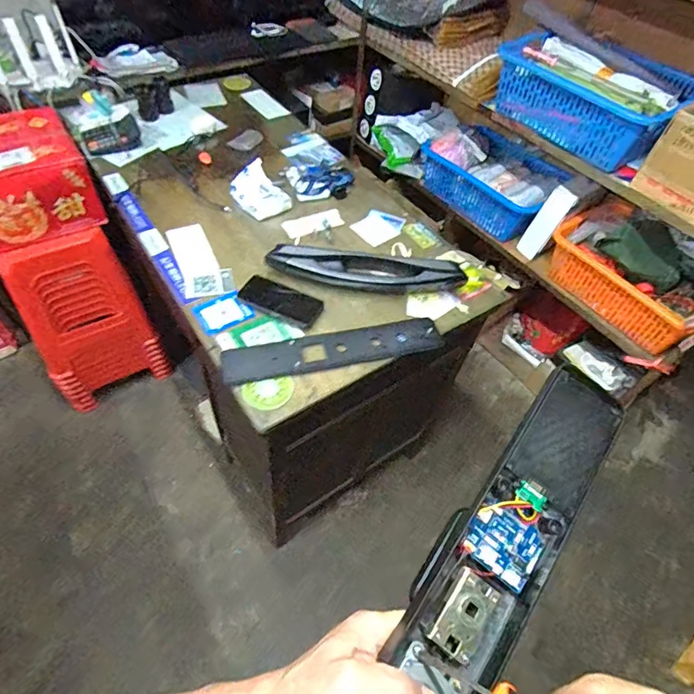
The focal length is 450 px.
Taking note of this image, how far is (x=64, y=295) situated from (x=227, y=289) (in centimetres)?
76.3

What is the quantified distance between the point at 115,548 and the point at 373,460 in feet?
2.801

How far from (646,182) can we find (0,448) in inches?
91.50

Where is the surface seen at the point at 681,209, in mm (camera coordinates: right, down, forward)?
(856, -353, 1188)

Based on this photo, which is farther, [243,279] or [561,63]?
[561,63]

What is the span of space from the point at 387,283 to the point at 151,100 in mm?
1086

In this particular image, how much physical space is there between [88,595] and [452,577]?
1436mm

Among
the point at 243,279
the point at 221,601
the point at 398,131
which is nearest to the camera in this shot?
the point at 243,279

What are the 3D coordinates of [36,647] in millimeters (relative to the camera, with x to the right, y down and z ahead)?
(-900, 870, 1267)

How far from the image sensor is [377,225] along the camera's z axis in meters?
1.106

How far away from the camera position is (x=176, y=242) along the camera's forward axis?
1.013m

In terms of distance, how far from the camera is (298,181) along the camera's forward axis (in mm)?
1171

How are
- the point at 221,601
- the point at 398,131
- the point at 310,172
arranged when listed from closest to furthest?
the point at 310,172 < the point at 221,601 < the point at 398,131

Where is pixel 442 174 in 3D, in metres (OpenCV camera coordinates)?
(0.378, -0.691, 1.821)

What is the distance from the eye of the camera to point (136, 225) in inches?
42.20

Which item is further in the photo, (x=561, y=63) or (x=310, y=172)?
(x=561, y=63)

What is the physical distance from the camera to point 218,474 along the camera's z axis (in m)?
1.507

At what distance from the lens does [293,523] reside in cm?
130.6

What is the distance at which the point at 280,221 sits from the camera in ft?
3.515

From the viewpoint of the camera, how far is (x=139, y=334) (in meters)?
1.605

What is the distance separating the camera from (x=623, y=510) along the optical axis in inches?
56.72

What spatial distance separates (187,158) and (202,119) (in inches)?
8.65
